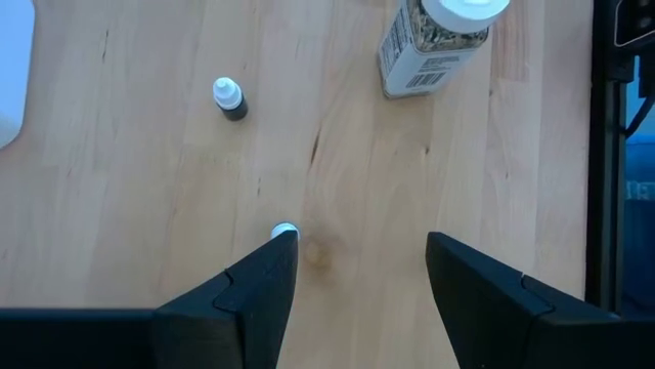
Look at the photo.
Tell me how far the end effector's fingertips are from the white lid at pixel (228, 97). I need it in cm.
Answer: 14.8 centimeters
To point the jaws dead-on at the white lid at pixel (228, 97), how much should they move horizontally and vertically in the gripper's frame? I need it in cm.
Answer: left 7.6 centimeters, up 3.7 centimeters
